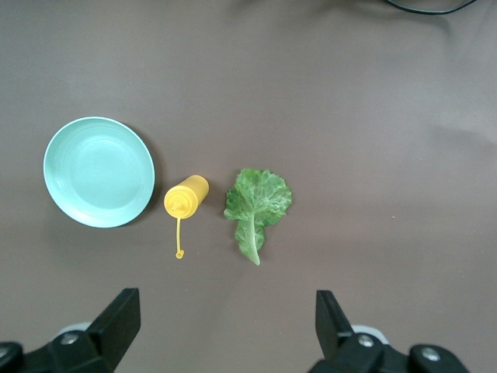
Does the yellow squeeze bottle @ column 183, row 197 sit sideways between the green lettuce leaf and the image's left edge?
Yes
If someone meant to list the green lettuce leaf and the yellow squeeze bottle @ column 183, row 197 from right to left but mistakenly went left to right, which would they name first, the green lettuce leaf or the yellow squeeze bottle @ column 183, row 197?
The yellow squeeze bottle
